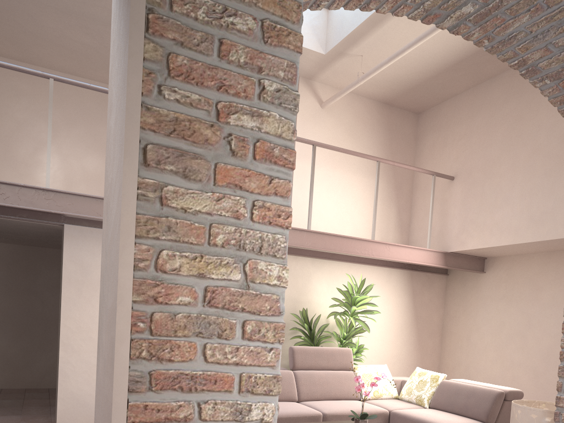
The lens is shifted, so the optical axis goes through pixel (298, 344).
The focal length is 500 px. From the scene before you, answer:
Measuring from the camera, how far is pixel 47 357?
7238 mm

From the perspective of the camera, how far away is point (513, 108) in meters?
5.68

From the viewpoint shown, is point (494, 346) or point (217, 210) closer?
point (217, 210)

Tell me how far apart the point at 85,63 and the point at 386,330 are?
519cm

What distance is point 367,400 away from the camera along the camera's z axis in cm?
555

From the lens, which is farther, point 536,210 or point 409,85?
point 409,85

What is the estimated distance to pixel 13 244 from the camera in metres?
6.93

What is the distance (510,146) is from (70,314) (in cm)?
513

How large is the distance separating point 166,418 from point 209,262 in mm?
409

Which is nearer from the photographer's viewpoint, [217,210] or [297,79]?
[217,210]

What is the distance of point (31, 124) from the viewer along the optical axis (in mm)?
6417

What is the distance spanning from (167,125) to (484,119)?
5.90 m

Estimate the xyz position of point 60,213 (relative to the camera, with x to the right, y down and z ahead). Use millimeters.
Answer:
(-2091, -1152, 4375)

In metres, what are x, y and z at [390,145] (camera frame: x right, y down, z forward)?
(1.28, -2.77, 6.94)

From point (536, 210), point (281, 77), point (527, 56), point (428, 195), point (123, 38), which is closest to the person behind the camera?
point (123, 38)

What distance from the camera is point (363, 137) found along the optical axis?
6729mm

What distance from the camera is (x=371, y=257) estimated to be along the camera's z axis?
5.95m

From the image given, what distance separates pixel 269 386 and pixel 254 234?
0.41 meters

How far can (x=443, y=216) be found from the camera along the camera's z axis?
6616 mm

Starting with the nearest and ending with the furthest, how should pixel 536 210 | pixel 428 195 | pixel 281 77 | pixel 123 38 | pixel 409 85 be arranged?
pixel 123 38, pixel 281 77, pixel 536 210, pixel 409 85, pixel 428 195

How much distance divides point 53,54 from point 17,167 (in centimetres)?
144

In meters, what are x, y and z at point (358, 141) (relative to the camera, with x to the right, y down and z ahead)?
(0.80, -2.73, 6.70)

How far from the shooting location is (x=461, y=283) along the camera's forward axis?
719cm
